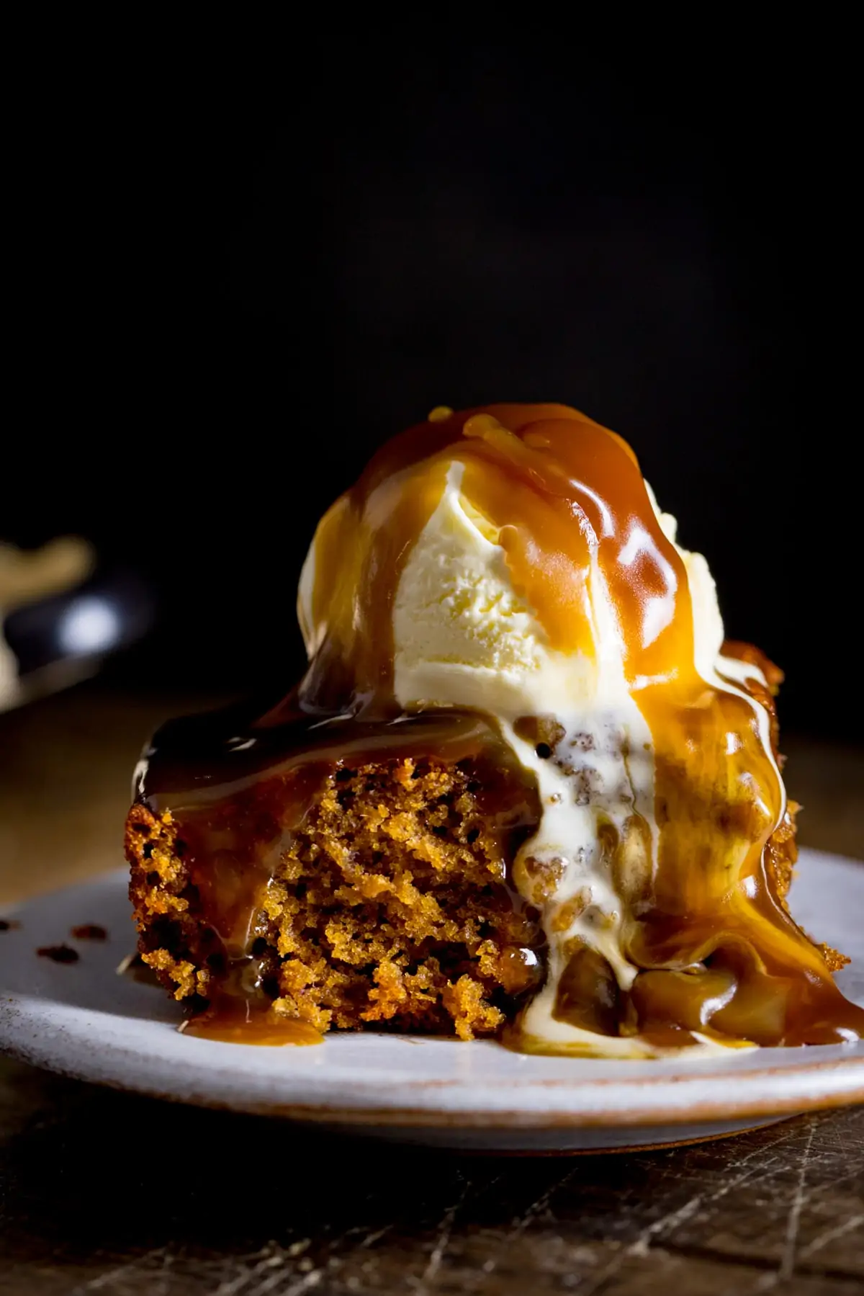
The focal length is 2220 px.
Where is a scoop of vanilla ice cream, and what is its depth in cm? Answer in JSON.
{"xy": [557, 689], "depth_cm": 29.3}
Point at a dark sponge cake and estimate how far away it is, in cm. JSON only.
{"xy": [343, 903], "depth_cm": 29.6}
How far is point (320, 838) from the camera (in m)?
0.293
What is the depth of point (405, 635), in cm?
29.9
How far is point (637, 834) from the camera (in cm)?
29.0
